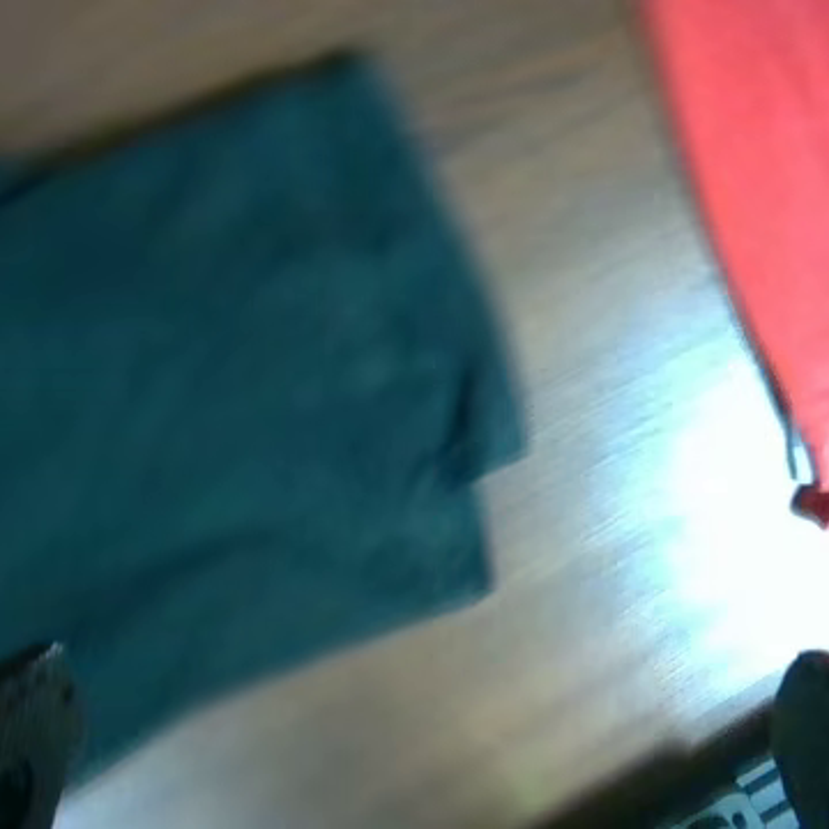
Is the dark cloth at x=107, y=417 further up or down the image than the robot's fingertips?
Up
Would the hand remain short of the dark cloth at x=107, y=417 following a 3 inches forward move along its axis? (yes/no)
Yes
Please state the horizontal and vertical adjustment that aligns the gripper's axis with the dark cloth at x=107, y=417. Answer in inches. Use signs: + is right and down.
[-5.2, 2.3]
